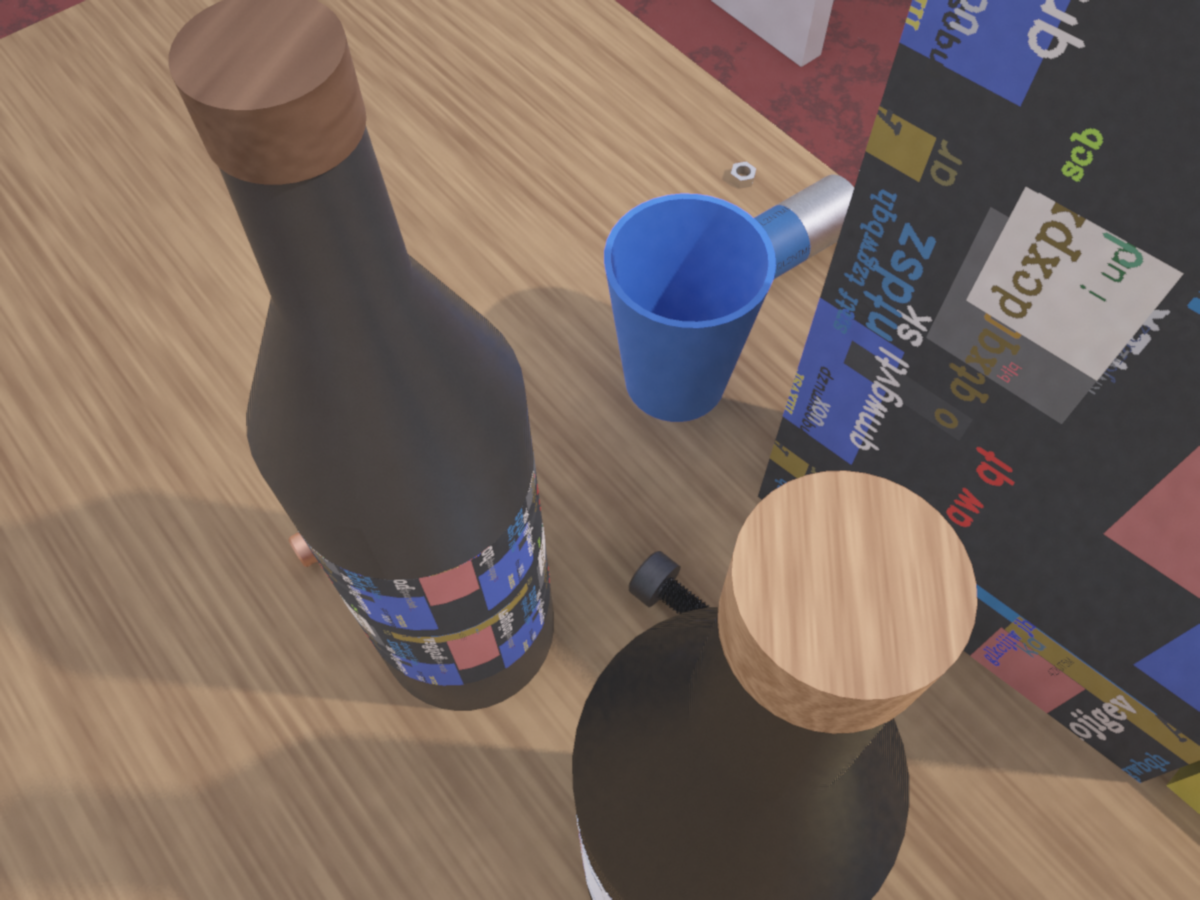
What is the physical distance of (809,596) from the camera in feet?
0.395

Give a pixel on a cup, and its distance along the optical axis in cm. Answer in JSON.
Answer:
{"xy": [687, 283], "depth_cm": 46.9}

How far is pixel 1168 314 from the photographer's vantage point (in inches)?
9.46

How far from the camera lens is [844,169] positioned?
1.626 m

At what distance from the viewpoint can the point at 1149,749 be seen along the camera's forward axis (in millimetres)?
377

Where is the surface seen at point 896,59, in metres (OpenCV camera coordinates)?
(0.074, -0.097, 0.245)

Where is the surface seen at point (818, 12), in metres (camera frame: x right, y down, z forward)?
(0.367, -0.735, 1.654)

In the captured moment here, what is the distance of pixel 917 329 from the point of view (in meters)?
0.306

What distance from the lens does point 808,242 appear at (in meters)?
0.505

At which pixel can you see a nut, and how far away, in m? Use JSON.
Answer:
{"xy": [744, 170], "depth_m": 0.558}

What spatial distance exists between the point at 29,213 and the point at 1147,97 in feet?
1.815

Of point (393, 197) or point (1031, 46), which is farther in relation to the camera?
point (393, 197)

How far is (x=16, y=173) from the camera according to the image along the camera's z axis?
0.562 metres

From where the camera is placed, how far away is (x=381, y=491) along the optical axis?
0.800 ft

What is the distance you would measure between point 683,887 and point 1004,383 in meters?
0.181

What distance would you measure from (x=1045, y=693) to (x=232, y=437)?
1.256ft

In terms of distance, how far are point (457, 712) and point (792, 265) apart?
0.277 meters

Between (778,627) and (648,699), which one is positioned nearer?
(778,627)

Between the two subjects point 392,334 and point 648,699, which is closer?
point 648,699
